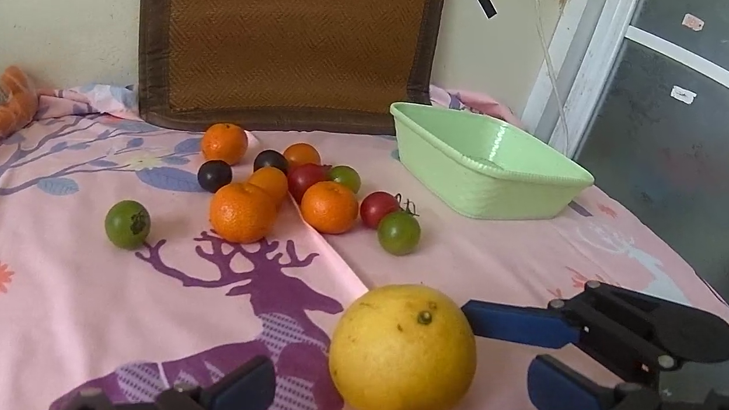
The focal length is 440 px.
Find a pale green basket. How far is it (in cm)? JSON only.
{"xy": [489, 174], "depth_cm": 32.2}
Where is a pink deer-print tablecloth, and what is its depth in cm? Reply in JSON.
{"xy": [46, 302], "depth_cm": 16.6}
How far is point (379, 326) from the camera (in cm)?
16.8
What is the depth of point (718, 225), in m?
0.505
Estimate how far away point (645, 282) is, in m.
0.375
